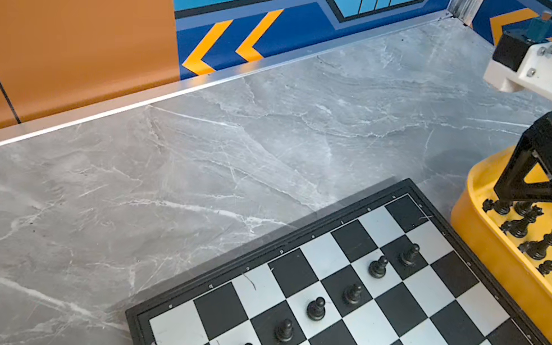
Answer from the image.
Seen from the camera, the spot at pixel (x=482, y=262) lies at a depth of 37.3 cm.
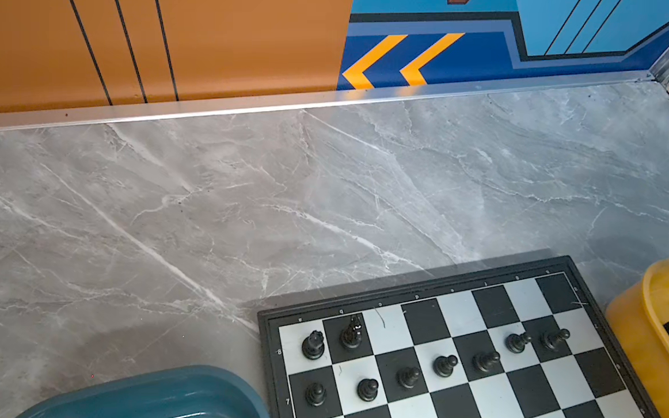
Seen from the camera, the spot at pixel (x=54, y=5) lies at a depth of 36.7 cm.
